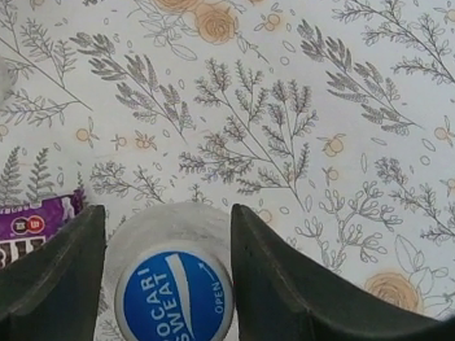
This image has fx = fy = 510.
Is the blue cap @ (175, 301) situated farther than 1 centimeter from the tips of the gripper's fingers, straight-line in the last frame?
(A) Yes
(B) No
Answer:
A
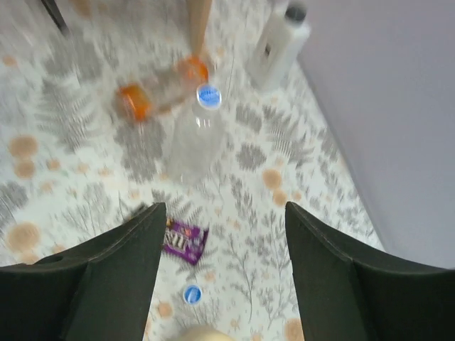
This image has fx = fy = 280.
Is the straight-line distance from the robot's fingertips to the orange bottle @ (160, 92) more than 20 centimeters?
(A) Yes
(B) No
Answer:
A
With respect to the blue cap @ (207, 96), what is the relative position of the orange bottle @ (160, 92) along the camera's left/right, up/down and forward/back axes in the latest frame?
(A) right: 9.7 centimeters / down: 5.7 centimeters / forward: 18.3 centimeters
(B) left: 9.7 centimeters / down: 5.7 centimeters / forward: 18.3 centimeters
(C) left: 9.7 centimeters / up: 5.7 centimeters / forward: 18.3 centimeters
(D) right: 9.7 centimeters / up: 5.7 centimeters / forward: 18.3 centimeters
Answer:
C
